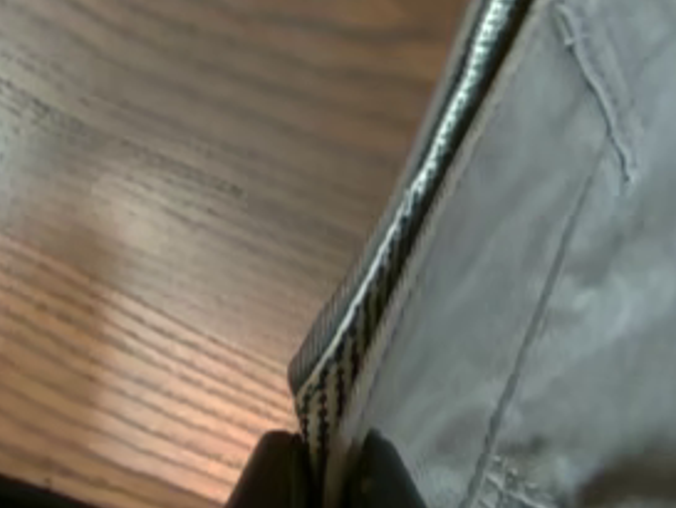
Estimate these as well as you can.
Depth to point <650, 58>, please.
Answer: Measured from the camera, point <650, 58> is 234 mm away.
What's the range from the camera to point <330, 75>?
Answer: The camera's distance to point <330, 75> comes out to 230 mm.
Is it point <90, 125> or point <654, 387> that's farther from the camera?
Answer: Comparing how far point <90, 125> and point <654, 387> are from the camera, the farther is point <654, 387>.
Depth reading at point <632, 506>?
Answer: Point <632, 506> sits 288 mm from the camera.
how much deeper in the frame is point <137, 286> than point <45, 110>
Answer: Relative to point <45, 110>, point <137, 286> is further back by 37 mm.
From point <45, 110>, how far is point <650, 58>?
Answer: A straight line from point <45, 110> to point <650, 58> would be 174 mm long.
